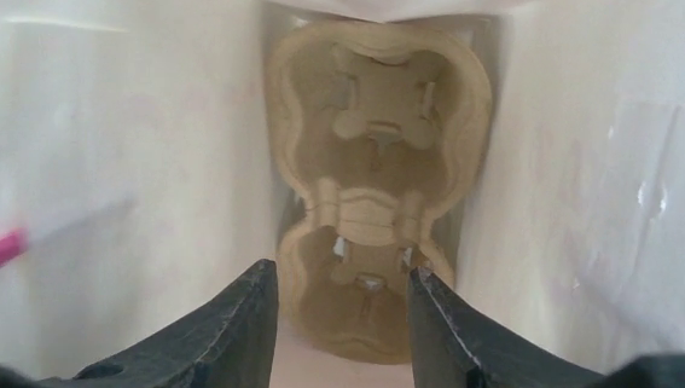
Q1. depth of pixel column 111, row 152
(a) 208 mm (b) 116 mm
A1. b

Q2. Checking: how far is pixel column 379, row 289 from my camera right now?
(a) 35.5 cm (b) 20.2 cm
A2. a

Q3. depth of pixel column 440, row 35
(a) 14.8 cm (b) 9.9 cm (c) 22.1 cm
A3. c

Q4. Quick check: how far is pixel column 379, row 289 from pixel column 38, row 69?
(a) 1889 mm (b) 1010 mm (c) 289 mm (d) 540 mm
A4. c

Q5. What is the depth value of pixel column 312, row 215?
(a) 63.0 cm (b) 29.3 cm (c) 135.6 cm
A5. b

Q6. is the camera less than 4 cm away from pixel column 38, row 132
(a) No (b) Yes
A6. a

